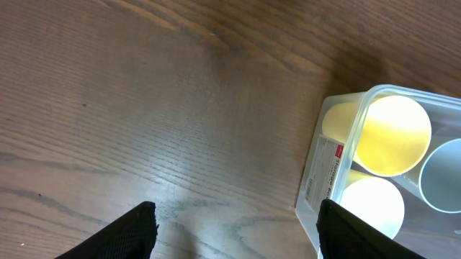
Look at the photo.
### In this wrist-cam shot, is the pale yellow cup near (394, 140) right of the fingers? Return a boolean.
True

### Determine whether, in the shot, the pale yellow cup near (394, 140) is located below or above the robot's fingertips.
The pale yellow cup near (394, 140) appears above the robot's fingertips in the shot.

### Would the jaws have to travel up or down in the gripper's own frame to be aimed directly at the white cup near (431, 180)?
For pointing at the white cup near (431, 180), the required vertical shift in the end effector's frame is down.

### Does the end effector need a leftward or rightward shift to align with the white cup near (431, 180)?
Relative to the gripper, the white cup near (431, 180) is on the right.

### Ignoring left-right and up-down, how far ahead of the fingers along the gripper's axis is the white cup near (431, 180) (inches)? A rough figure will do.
Measured along the approach axis, the fingertips are short of the white cup near (431, 180) by 5 in.

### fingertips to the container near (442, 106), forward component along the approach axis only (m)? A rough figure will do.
Along the tool axis, the container near (442, 106) sits beyond the tool tip by 0.13 m.

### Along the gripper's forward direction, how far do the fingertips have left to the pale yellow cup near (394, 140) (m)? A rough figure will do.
Depth-wise, along the approach, the pale yellow cup near (394, 140) lies in front of the fingers by 0.14 m.

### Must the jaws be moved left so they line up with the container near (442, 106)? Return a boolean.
False

